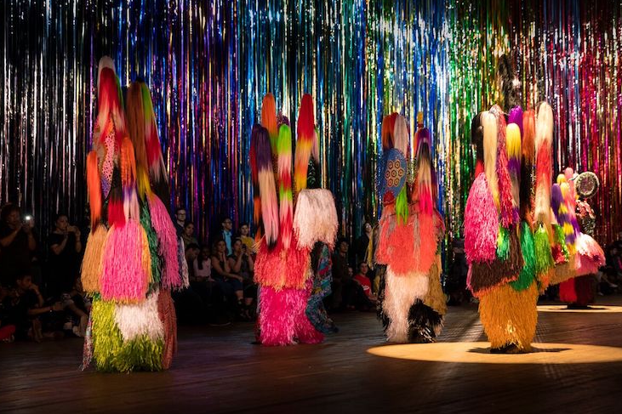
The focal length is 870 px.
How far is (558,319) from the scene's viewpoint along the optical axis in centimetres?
923

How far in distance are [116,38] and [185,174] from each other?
1903mm

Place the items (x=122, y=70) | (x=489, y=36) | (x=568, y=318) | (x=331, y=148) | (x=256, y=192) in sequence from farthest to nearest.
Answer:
1. (x=489, y=36)
2. (x=331, y=148)
3. (x=122, y=70)
4. (x=568, y=318)
5. (x=256, y=192)

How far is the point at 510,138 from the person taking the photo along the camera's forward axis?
19.7 ft

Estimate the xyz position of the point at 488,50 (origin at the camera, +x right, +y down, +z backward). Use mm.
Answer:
(3250, -2861, -15971)

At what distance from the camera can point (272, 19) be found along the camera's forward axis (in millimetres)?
12901

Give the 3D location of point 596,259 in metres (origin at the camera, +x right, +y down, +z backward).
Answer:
(3.45, 0.64, -10.54)

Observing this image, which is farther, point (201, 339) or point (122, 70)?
point (122, 70)

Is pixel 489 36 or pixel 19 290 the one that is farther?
pixel 489 36

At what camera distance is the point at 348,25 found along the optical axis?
1390 centimetres

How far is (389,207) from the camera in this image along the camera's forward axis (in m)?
7.09

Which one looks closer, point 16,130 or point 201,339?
point 201,339

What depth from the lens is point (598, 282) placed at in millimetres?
14749

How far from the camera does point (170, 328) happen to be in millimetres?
5236

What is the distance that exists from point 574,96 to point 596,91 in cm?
56

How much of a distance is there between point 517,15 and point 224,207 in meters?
7.69

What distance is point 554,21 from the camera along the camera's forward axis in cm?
1663

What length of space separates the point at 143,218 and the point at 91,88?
5707mm

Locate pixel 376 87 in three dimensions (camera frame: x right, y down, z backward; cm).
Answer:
(105, -192, -1402)

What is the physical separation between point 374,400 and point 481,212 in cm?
232

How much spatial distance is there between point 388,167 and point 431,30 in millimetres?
8516

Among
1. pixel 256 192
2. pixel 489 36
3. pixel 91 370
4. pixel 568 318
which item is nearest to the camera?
pixel 91 370

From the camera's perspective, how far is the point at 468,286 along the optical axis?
608 cm
